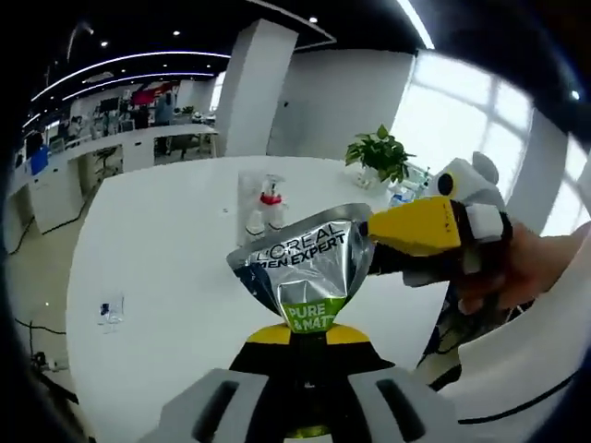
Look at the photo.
Measured in 3D, the distance from point (344, 286) to point (254, 341) is 53 millimetres.
Of the pair point (344, 286) and point (162, 180), the one farther out is point (162, 180).
In this image, the depth of point (379, 278) is roughly 433 millimetres.
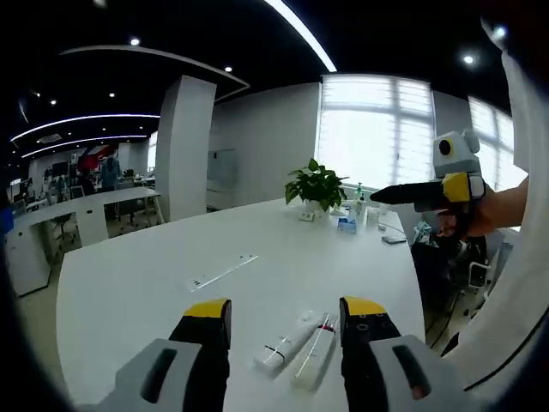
Measured in 3D, the distance from point (416, 290) to point (305, 267) is 388 millimetres.
Of the pair point (250, 145) and point (323, 155), the one farther out is point (250, 145).
In this image, the depth of point (280, 125) is roughly 2690 millimetres.
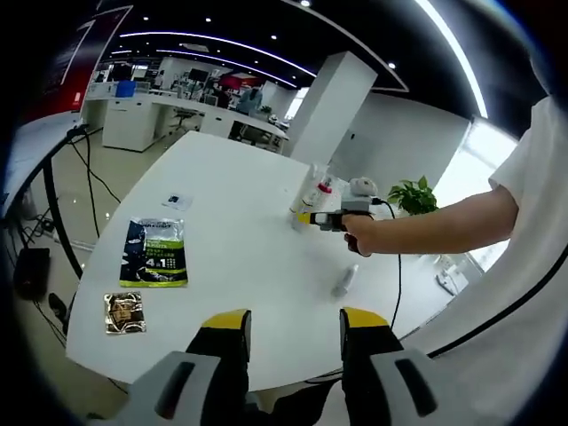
Measured in 3D, the distance from point (234, 132) to point (196, 155) is 3027 millimetres.
Of the pair point (400, 235) and point (426, 162), the one farther out is point (426, 162).
In this image, the depth of point (234, 132) is roughly 3145 millimetres.
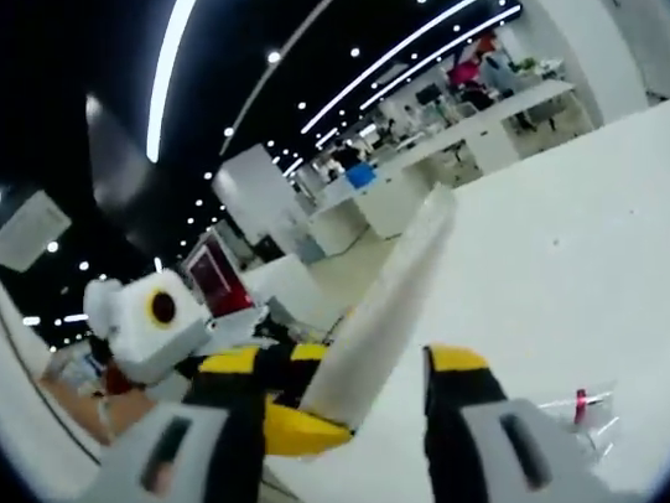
Measured in 3D, the distance from point (502, 66) to point (356, 242) is 3642 millimetres.
Of the pair point (182, 115) and point (307, 26), the one farther out is point (182, 115).
In this image, the depth of point (356, 242) is roughly 3965 millimetres.
